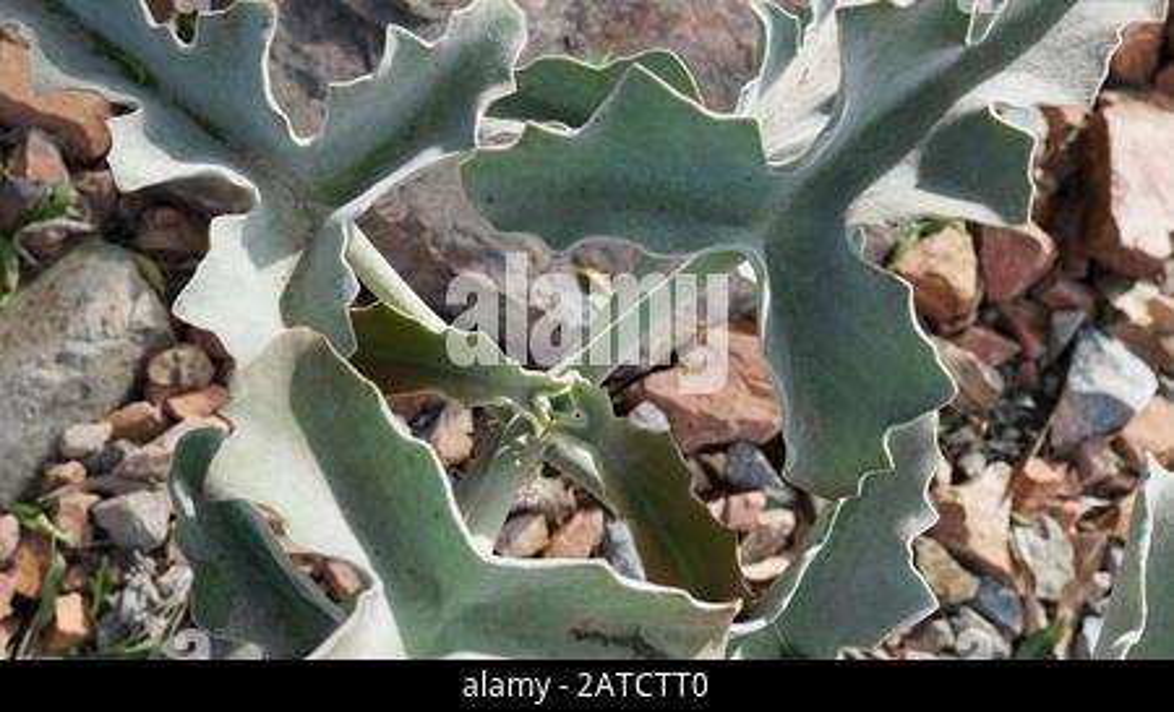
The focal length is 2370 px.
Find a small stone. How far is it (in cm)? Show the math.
Position in the image: (716, 405)
Opposite edges: (627, 402), (773, 389)
Size in pixels = √((773 − 627)² + (402 − 389)²) = 147 px
Real size ≈ 4.5 cm
Depth = focal length × real size / size in pixels = 2370 × 4.5 / 147 = 72.6 cm
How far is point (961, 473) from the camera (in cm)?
74.8
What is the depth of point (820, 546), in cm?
52.2
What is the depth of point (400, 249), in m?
0.703
